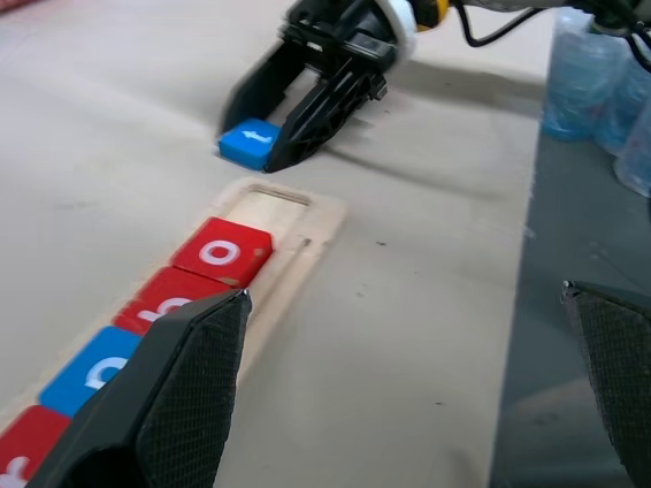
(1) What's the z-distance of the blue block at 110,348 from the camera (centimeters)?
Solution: Depth: 14.6 cm.
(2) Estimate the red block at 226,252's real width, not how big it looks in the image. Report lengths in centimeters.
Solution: It measures about 3.2 cm.
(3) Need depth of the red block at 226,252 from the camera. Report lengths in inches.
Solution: It's roughly 7.1 in from the lens.
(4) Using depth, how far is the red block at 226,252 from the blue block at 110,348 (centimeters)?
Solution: Around 5.5 cm, point to point.
